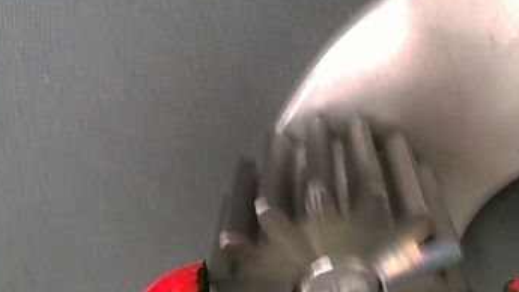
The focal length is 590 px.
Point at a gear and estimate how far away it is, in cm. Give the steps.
Position in the image: (337, 258)
Edges: (213, 282), (449, 217)
Size in the image = √((449 - 213)² + (282 - 217)²) = 245 px
Actual size ≈ 3.7 cm
Depth = focal length · actual size / size in the image = 590 · 3.7 / 245 = 8.9 cm
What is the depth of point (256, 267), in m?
0.089
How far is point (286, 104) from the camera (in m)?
0.119
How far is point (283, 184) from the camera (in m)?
0.092
